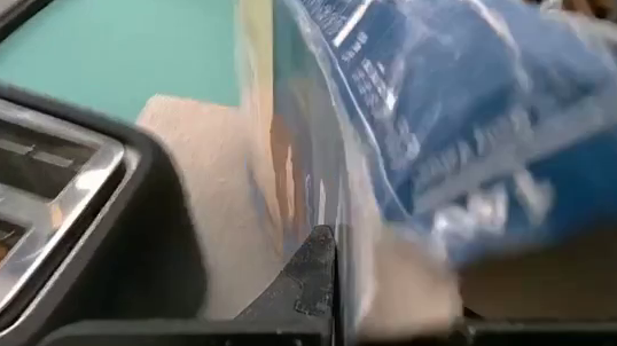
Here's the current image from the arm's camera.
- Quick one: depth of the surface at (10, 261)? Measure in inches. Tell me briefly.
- From the viewpoint of this photo, the surface at (10, 261) is 5.5 in away.
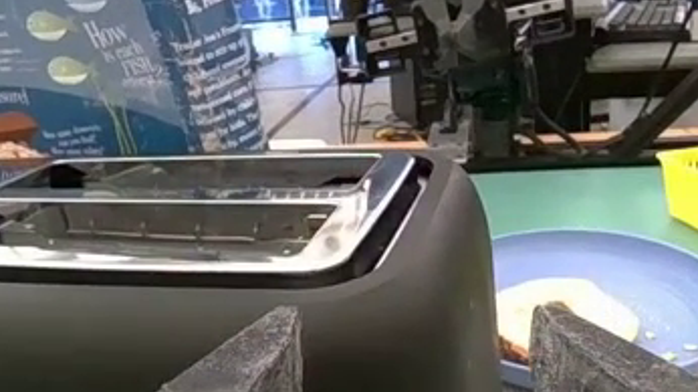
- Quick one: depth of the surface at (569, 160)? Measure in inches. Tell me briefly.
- From the viewpoint of this photo, the surface at (569, 160) is 28.8 in away.
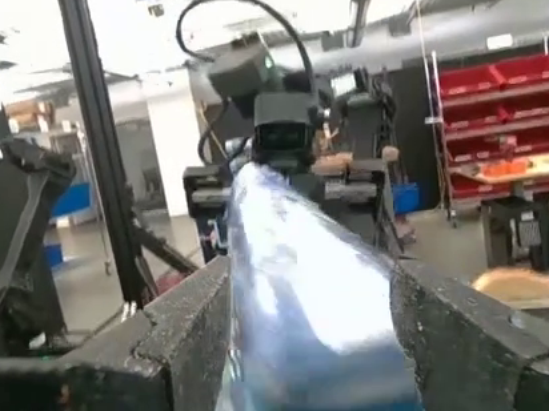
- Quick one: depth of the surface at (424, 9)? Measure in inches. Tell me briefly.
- From the viewpoint of this photo, the surface at (424, 9) is 174.1 in away.
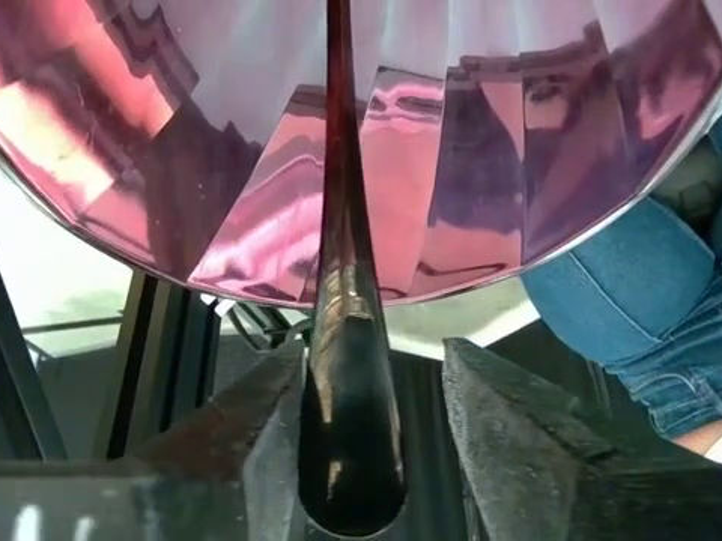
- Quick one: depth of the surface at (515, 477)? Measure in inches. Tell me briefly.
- From the viewpoint of this photo, the surface at (515, 477) is 2.9 in away.
